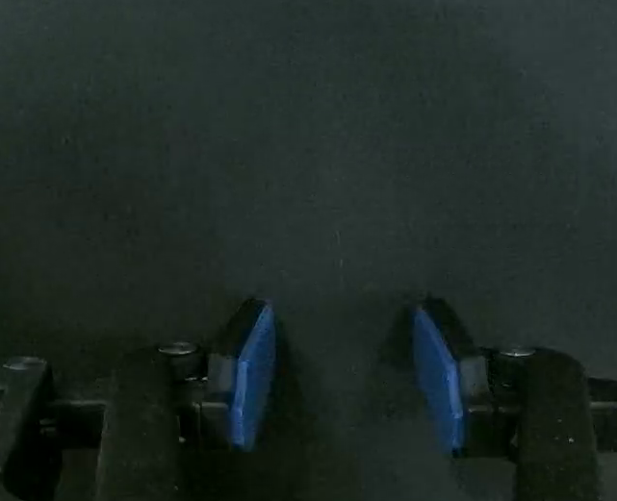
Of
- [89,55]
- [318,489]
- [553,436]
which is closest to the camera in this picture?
[553,436]

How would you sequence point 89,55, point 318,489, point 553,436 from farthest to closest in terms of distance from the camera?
1. point 89,55
2. point 318,489
3. point 553,436

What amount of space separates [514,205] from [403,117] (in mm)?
31

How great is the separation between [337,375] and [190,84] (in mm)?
77

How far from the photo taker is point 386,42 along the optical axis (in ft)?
0.527

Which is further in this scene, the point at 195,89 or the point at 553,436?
the point at 195,89

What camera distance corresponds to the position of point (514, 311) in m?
0.146

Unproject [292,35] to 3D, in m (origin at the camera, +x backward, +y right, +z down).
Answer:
(-0.166, -0.004, -0.051)

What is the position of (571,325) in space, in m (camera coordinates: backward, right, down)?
(-0.144, 0.054, 0.017)

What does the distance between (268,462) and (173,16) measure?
109 millimetres

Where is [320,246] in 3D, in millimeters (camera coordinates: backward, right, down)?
(-155, 2, -1)

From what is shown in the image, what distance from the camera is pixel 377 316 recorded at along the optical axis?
150 millimetres

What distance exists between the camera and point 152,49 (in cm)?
17.2

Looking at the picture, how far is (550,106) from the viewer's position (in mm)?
160

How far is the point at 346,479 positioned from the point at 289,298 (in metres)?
0.040

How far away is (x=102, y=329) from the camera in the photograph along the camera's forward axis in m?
0.162

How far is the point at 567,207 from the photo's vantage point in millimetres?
149

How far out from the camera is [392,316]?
149mm

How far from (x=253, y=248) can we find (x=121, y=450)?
0.272ft

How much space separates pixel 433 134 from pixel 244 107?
0.145ft

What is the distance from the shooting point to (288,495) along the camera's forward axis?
14.5 cm
